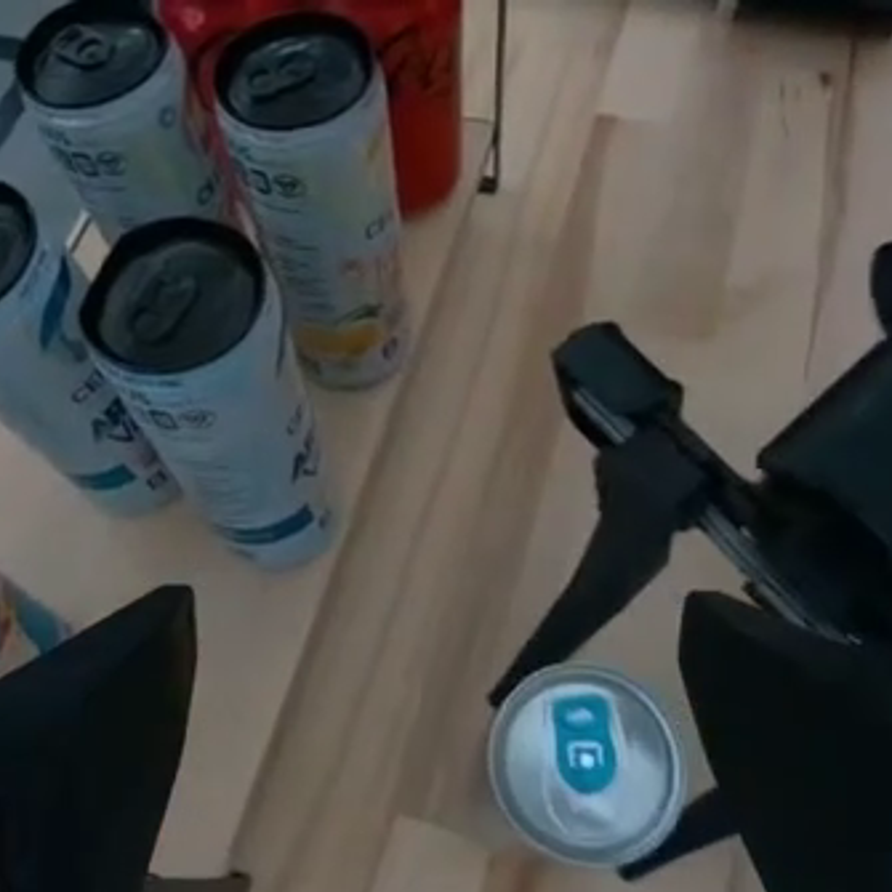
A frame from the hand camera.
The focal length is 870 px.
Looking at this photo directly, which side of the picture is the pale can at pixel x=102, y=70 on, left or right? Left
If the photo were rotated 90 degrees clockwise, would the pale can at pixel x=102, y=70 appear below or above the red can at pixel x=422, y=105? Above
